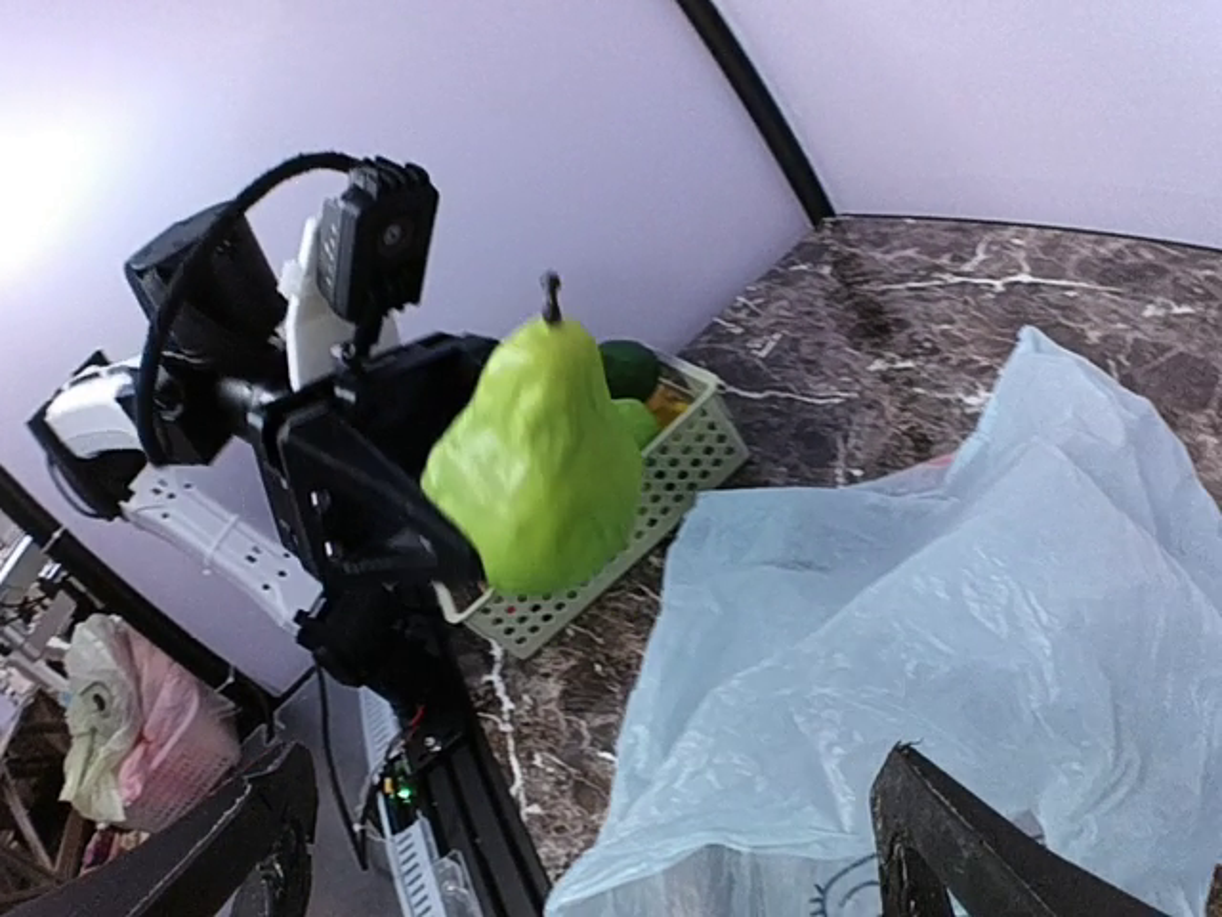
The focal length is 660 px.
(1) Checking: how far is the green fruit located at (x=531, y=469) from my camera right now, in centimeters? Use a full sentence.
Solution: Measured from the camera, the green fruit located at (x=531, y=469) is 19 centimeters away.
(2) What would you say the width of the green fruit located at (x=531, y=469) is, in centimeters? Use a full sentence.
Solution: The physical width of the green fruit located at (x=531, y=469) comes out to 6 centimeters.
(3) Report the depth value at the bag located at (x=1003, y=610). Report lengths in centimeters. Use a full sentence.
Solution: The camera sees the bag located at (x=1003, y=610) at a depth of 18 centimeters.
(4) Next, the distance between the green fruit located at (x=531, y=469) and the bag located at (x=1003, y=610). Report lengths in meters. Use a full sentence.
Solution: Going straight from the green fruit located at (x=531, y=469) to the bag located at (x=1003, y=610) covers 0.16 meters.
